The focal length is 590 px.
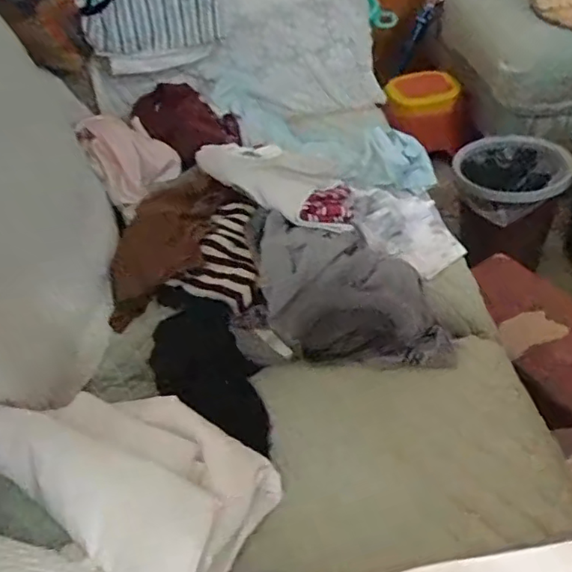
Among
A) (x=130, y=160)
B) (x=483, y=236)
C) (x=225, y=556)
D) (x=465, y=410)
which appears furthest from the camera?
(x=483, y=236)

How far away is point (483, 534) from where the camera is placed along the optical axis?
59.4 centimetres

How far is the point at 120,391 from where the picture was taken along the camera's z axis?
0.810m

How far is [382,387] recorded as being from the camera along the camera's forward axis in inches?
29.24

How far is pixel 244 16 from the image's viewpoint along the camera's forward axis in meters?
1.065

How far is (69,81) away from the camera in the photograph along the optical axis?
1110mm

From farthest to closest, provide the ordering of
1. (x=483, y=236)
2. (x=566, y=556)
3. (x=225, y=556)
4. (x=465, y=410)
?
1. (x=483, y=236)
2. (x=465, y=410)
3. (x=225, y=556)
4. (x=566, y=556)

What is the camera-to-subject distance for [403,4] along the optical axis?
5.983 ft

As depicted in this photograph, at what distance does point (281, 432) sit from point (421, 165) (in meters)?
0.549

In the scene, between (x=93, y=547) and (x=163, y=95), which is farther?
(x=163, y=95)

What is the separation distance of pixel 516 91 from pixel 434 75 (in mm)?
265

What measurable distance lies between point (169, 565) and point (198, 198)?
545mm

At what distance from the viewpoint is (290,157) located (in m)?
0.929

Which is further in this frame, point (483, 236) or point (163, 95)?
point (483, 236)

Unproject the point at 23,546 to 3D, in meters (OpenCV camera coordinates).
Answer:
(-0.259, 0.258, 0.579)

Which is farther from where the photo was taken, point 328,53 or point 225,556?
point 328,53

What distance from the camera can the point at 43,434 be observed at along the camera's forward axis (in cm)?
65.3

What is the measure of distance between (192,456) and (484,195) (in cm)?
93.7

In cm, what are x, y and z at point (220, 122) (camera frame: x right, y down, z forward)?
(-12.4, -31.0, 111.0)

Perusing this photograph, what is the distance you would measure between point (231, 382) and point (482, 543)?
1.144ft

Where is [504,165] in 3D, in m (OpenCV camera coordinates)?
(0.502, -0.278, 1.349)

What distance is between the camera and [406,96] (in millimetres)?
1642

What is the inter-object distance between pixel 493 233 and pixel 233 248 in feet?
3.413
